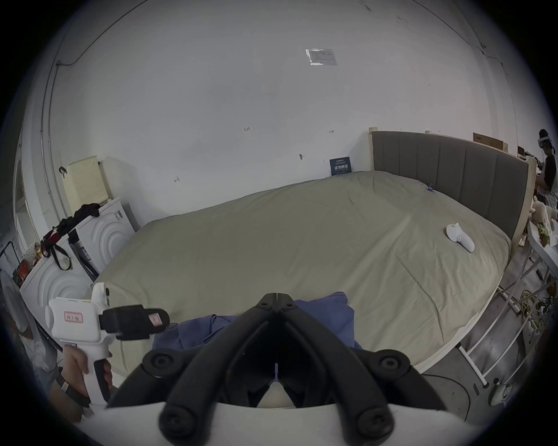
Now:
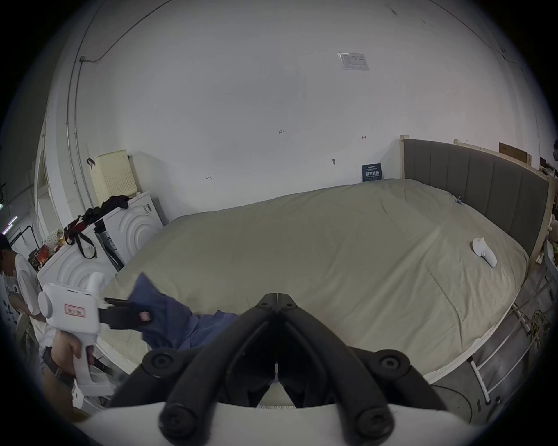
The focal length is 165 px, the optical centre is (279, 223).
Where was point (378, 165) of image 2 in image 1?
[347, 159]
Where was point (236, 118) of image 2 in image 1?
[202, 118]
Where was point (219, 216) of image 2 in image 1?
[188, 219]
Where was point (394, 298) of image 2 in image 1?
[361, 291]
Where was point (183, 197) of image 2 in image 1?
[153, 201]
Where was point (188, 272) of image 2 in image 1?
[156, 277]
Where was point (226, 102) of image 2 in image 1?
[192, 103]
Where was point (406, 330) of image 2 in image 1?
[376, 324]
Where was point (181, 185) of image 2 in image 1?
[150, 189]
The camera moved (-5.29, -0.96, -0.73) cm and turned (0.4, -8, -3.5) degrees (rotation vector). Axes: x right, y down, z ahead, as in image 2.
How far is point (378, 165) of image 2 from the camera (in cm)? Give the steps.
Same point in image 1: (347, 159)
Lens distortion: too large to triangulate
Depth ≈ 110.6 cm
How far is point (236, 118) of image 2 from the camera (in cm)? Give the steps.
Same point in image 1: (202, 118)
Lens distortion: too large to triangulate
Depth ≈ 101.2 cm
